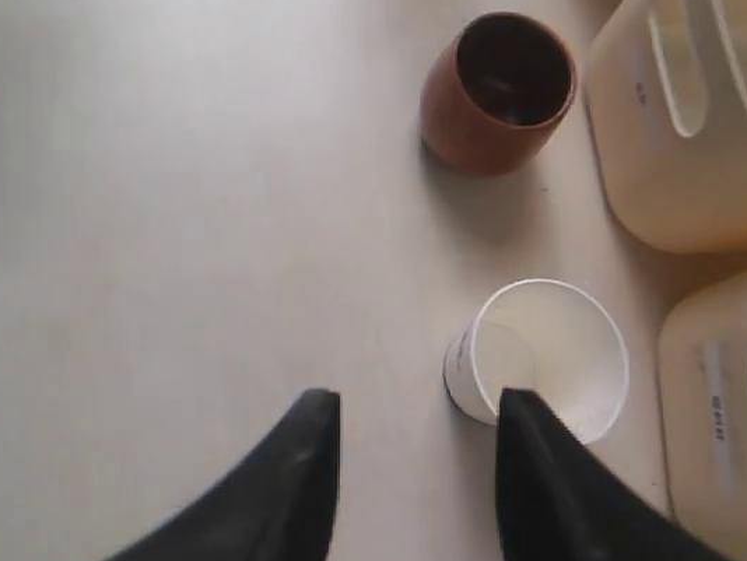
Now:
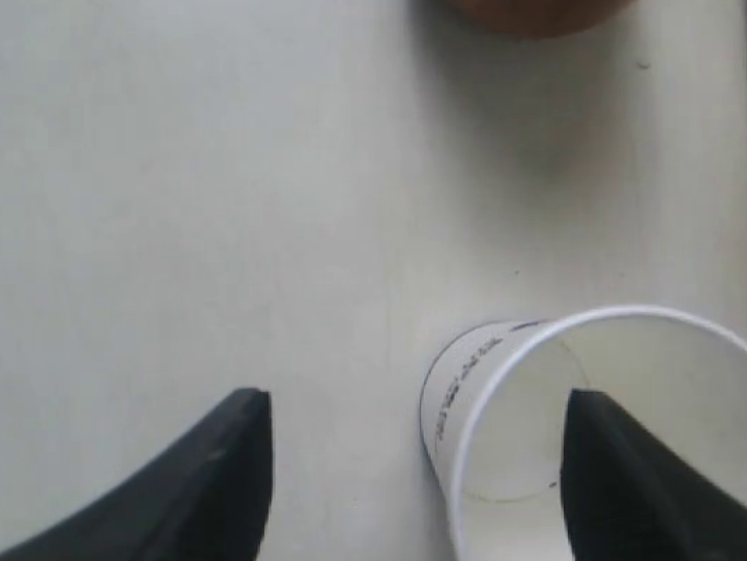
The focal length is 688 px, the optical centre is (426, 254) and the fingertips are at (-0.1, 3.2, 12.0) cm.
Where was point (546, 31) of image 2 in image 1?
[489, 173]
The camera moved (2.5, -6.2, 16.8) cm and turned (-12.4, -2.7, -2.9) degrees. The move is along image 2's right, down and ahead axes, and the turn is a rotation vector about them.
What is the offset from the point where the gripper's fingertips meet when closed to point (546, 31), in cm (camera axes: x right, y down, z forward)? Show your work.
In image 1: (489, 173)
Lens distortion: small, but the parallax is too slight for a reliable depth
Depth by eye ≈ 18.7 cm
Right of the camera = (x - centre x) * depth / focal length = (546 - 426) * 18.7 / 688 = 3.3 cm
Down from the camera = (y - centre y) * depth / focal length = (31 - 254) * 18.7 / 688 = -6.1 cm
From the fingertips = (right, down, depth) - fingertips = (3.3, -6.1, 18.7) - (-0.1, 3.2, 12.0) = (3.4, -9.3, 6.7) cm
Between the fingers? no
